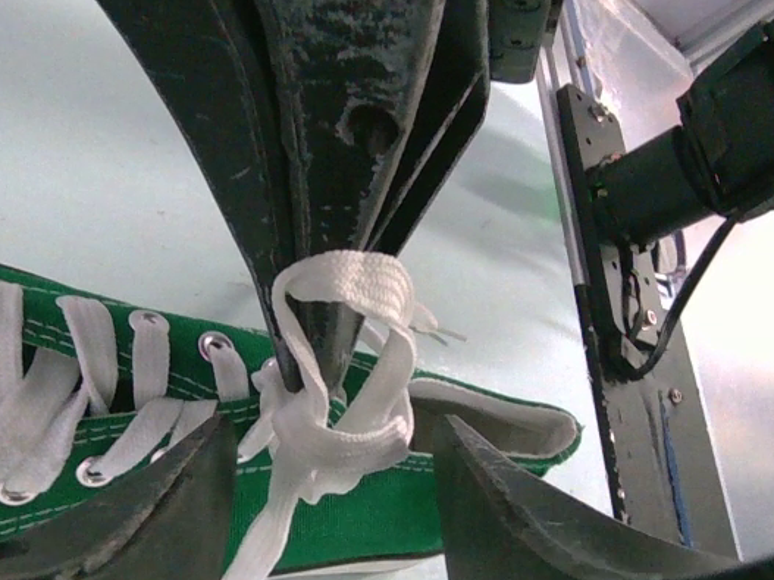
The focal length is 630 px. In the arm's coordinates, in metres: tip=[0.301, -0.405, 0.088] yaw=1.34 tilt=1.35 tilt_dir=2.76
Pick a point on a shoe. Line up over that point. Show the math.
Shoe: at (30, 385)
Where the gripper would land: (329, 426)
Gap right in the image ≈ -0.063 m
Gap up in the image ≈ 0.005 m
Image right, in the arm's axes = (cos(yaw), sin(yaw)) = (cos(1.34), sin(1.34)) = (0.229, 0.973)
Image up, in the arm's axes = (-sin(yaw), cos(yaw)) = (-0.973, 0.229)
Move = gap right * image right + gap up * image up = -0.063 * (0.229, 0.973) + 0.005 * (-0.973, 0.229) = (-0.019, -0.060) m
New position = tip + move = (0.301, -0.405) + (-0.019, -0.060) = (0.282, -0.465) m
Length of the move = sqrt((-0.019)^2 + (-0.060)^2) = 0.063 m
Already lined up (within 0.02 m)? 0.063 >= 0.02, so no
